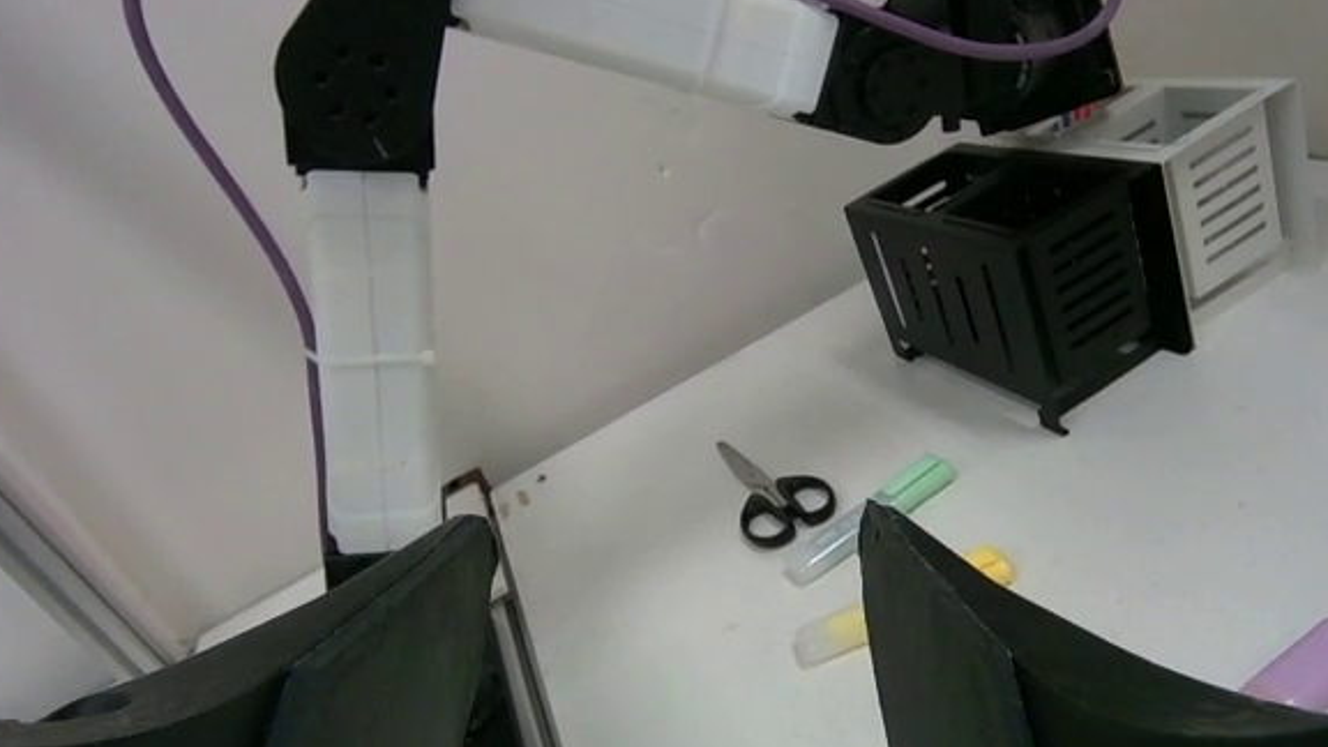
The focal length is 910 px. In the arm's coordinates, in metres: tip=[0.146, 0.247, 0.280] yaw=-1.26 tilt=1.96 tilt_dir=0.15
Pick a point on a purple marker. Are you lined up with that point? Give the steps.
Purple marker: pixel (1319, 669)
Where the gripper would land if lowered straight down: below the image
Gap right in the image ~ 0.165 m
Gap up in the image ~ 0.147 m
Image right, in the arm's axes = (cos(yaw), sin(yaw)) = (cos(-1.26), sin(-1.26)) = (0.306, -0.952)
Image up, in the arm's axes = (-sin(yaw), cos(yaw)) = (0.952, 0.306)
Move = gap right * image right + gap up * image up = 0.165 * (0.306, -0.952) + 0.147 * (0.952, 0.306) = (0.190, -0.112) m
New position = tip + move = (0.146, 0.247) + (0.190, -0.112) = (0.336, 0.135) m
Length of the move = sqrt(0.190**2 + (-0.112)**2) = 0.221 m
Lined up (within 0.02 m)? 0.221 >= 0.02, so no
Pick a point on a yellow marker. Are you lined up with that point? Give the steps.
Yellow marker: pixel (833, 635)
Where the gripper would land if lowered straight down: below the image
Gap right in the image ~ -0.023 m
Gap up in the image ~ 0.253 m
Image right, in the arm's axes = (cos(yaw), sin(yaw)) = (cos(-1.26), sin(-1.26)) = (0.306, -0.952)
Image up, in the arm's axes = (-sin(yaw), cos(yaw)) = (0.952, 0.306)
Move = gap right * image right + gap up * image up = -0.023 * (0.306, -0.952) + 0.253 * (0.952, 0.306) = (0.234, 0.099) m
New position = tip + move = (0.146, 0.247) + (0.234, 0.099) = (0.380, 0.346) m
Length of the move = sqrt(0.234**2 + 0.099**2) = 0.254 m
Lined up (within 0.02 m)? 0.254 >= 0.02, so no
